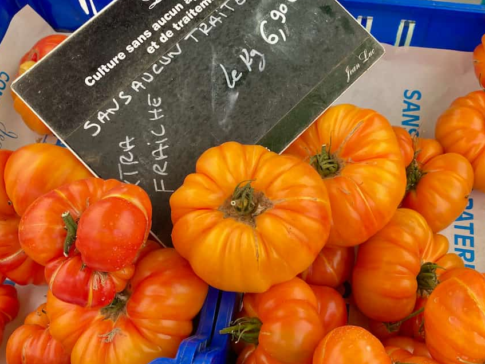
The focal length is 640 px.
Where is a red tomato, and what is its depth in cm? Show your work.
Position in the image: (131, 321)
Edges: (71, 362), (198, 277)
Size in pixels = sqrt((198 - 71)^2 + (362 - 277)^2) = 153 px
True size ≈ 10.1 cm
Distance = focal length * true size / size in pixels = 640 * 10.1 / 153 = 42.2 cm
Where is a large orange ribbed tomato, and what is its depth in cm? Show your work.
Position in the image: (249, 217)
Edges: (172, 220), (330, 213)
Size in pixels = sqrt((330 - 172)^2 + (220 - 213)^2) = 158 px
True size ≈ 10.0 cm
Distance = focal length * true size / size in pixels = 640 * 10.0 / 158 = 40.5 cm
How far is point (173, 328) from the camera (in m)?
0.424
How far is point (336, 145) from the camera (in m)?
0.475
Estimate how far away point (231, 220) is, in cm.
39.9
